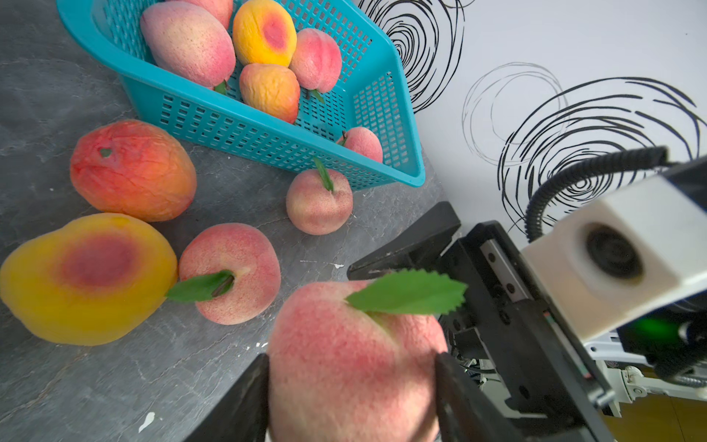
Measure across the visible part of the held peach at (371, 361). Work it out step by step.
Physical size ≈ 5.8 cm
Endpoints: (270, 361), (434, 361)
Size in the image = 434 - 270 = 164 px
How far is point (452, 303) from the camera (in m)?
0.08
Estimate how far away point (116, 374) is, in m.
0.18
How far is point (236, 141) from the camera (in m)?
0.25
